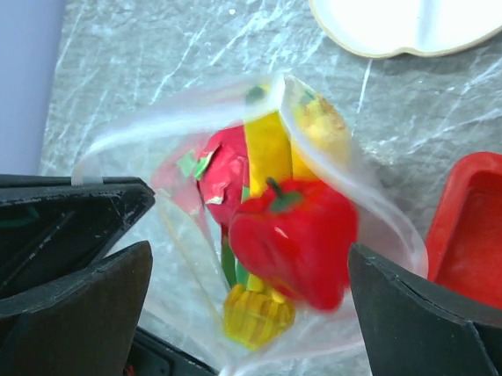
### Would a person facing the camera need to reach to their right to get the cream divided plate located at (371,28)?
no

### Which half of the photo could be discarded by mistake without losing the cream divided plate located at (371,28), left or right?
left

